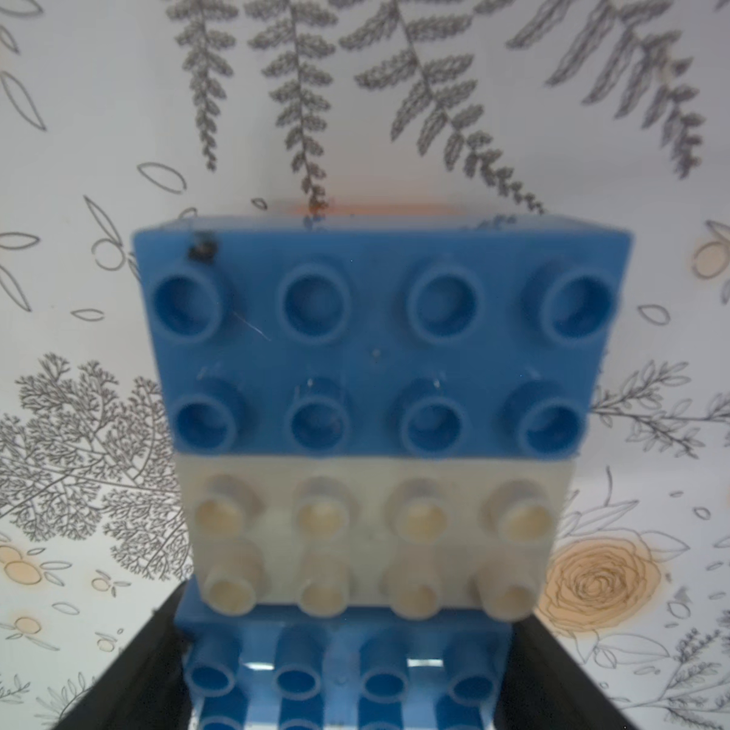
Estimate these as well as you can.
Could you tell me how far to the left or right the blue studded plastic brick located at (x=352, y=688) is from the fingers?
right by 0.1 in
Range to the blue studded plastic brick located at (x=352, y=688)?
3.2 in
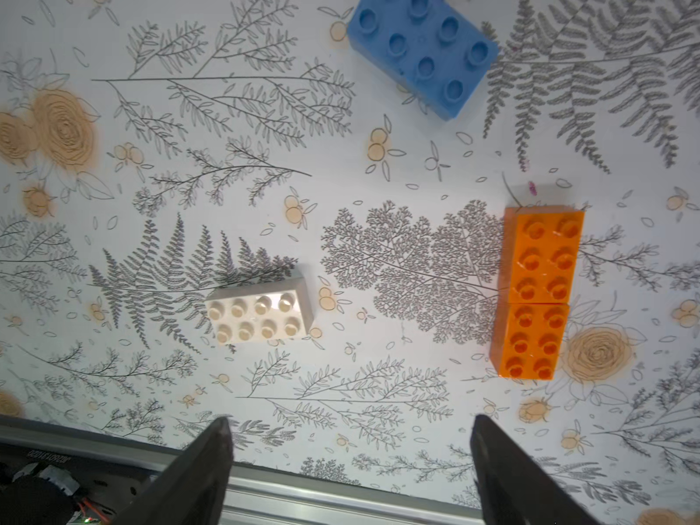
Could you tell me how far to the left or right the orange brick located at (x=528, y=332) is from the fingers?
right by 4.1 in
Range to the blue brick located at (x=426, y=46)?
5.2 in
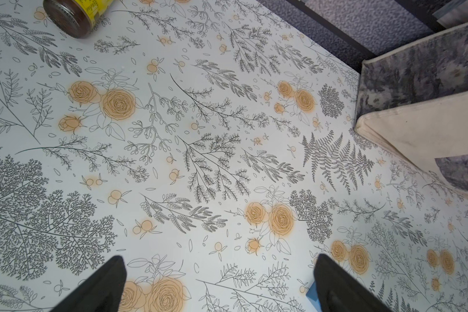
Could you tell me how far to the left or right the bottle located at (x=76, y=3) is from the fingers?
left by 6.0 in
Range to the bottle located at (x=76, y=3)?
8.3 in
